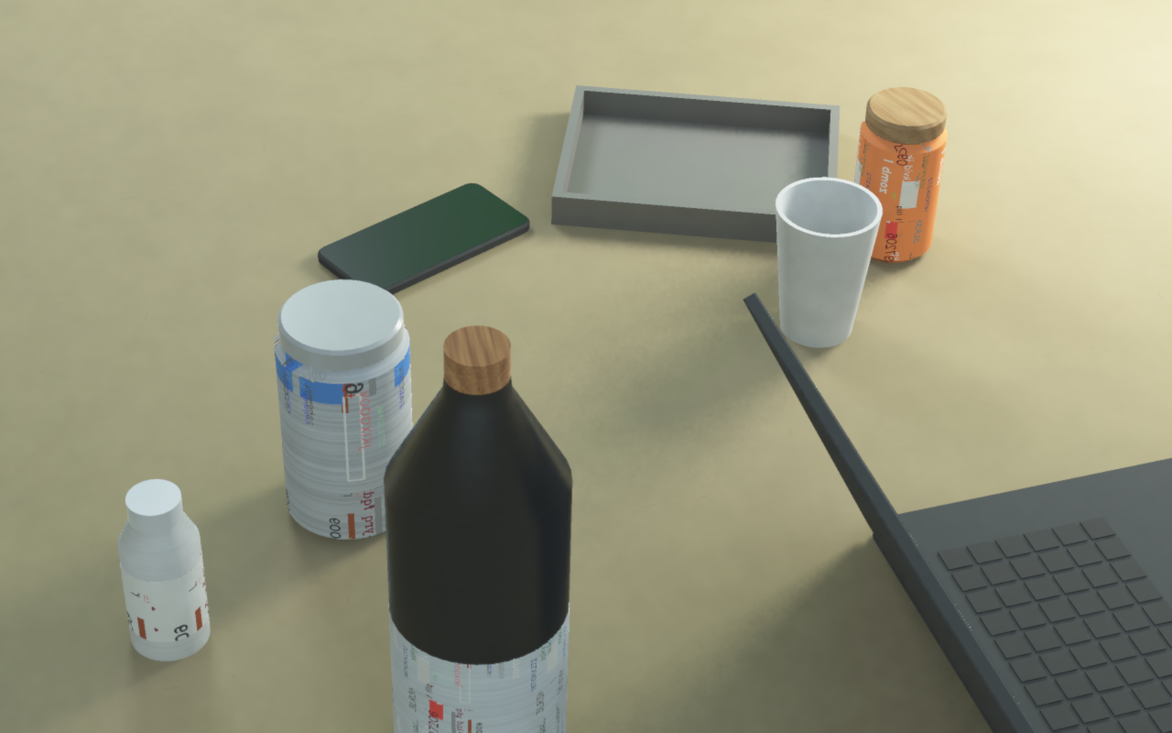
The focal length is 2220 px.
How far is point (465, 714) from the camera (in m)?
1.067
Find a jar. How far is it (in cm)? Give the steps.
Position in the image: (903, 168)
Edge pixels: (885, 261), (910, 88)
Size in pixels = sqrt((910 - 885)^2 + (261 - 88)^2) = 175 px
Real size: about 12.3 cm
Depth = focal length * real size / size in pixels = 2220 * 12.3 / 175 = 156.0 cm
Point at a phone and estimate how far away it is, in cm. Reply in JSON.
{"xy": [425, 239], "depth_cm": 157.6}
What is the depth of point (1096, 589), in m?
1.303
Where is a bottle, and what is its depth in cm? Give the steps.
Position in the image: (478, 555)
Edge pixels: (385, 529), (570, 529)
Size in pixels = 570 - 385 = 185 px
Real size: about 8.6 cm
Depth = focal length * real size / size in pixels = 2220 * 8.6 / 185 = 103.2 cm
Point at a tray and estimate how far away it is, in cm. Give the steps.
Position in the image: (688, 161)
Edge pixels: (562, 154), (836, 176)
Size in pixels = sqrt((836 - 562)^2 + (176 - 154)^2) = 275 px
Real size: about 20.3 cm
Depth = focal length * real size / size in pixels = 2220 * 20.3 / 275 = 163.9 cm
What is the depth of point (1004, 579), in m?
1.307
